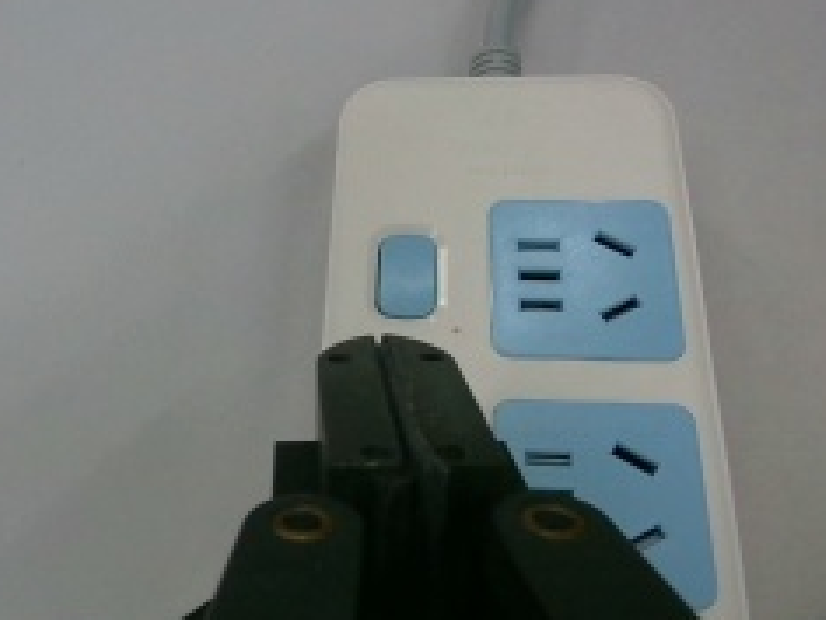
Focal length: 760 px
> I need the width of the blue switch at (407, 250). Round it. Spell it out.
one centimetre
